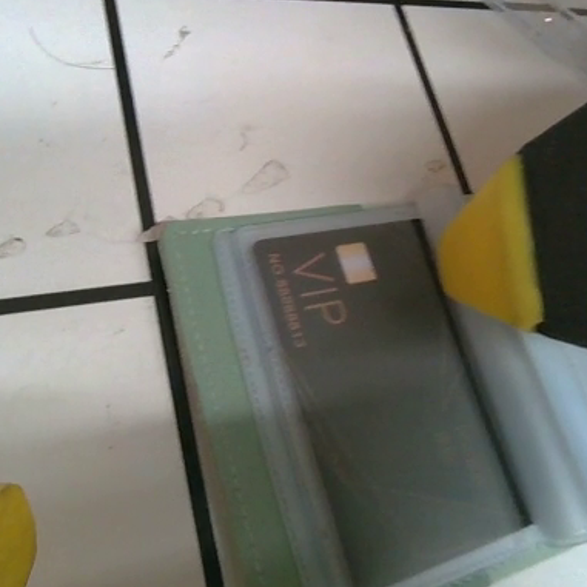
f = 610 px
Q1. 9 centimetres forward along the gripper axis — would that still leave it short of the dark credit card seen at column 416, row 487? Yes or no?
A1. No.

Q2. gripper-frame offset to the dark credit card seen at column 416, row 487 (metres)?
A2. Right: 0.021 metres / down: 0.035 metres / forward: 0.043 metres.

